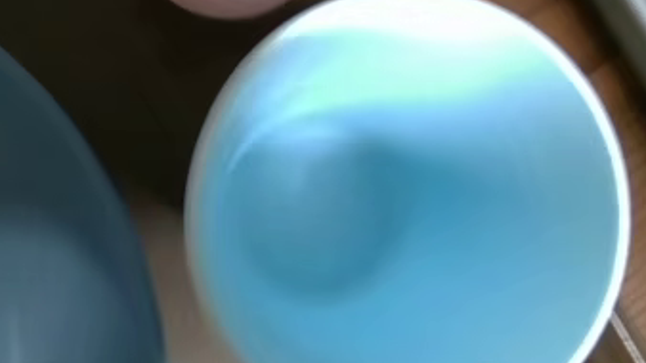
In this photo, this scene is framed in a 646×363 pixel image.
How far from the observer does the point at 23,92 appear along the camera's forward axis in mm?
127

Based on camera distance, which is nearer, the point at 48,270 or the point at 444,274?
the point at 444,274

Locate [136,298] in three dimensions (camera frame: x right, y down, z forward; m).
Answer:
(-0.042, 0.026, 0.135)

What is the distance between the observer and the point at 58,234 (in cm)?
15.9

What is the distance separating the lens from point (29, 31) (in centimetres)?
17.2

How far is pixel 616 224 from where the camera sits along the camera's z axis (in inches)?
4.47

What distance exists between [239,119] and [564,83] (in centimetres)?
5.8

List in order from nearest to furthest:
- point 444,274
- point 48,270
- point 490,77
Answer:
point 490,77 < point 444,274 < point 48,270

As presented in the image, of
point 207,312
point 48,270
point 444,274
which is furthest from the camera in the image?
point 48,270

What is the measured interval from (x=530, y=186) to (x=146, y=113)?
4.23 inches

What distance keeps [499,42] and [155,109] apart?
10.3 centimetres

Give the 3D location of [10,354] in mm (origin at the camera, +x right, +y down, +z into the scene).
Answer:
(-88, 49, 165)

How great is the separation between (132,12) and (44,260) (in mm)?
77

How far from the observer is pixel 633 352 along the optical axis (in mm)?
205

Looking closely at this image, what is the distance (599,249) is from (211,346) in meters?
0.110

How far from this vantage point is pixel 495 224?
13.5 centimetres

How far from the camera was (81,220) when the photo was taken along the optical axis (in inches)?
5.66

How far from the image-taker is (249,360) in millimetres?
101

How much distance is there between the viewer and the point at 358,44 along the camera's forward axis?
0.121m

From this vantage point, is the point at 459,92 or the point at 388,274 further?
the point at 388,274

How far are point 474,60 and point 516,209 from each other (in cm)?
3.2

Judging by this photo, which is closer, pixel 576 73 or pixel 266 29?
pixel 576 73

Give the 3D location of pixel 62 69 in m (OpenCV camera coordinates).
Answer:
(-0.076, -0.033, 0.173)
